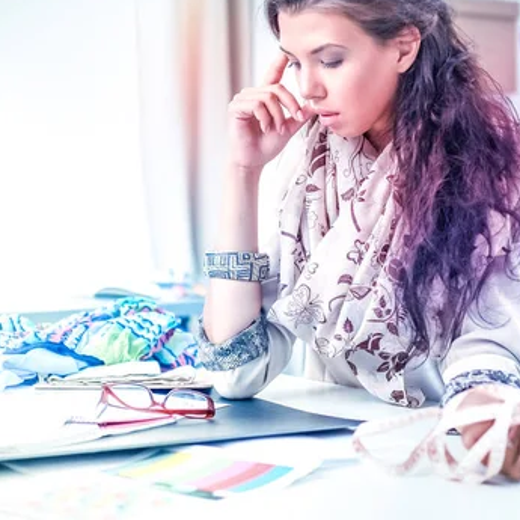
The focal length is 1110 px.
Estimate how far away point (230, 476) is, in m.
1.00
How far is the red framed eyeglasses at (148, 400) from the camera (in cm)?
122.5
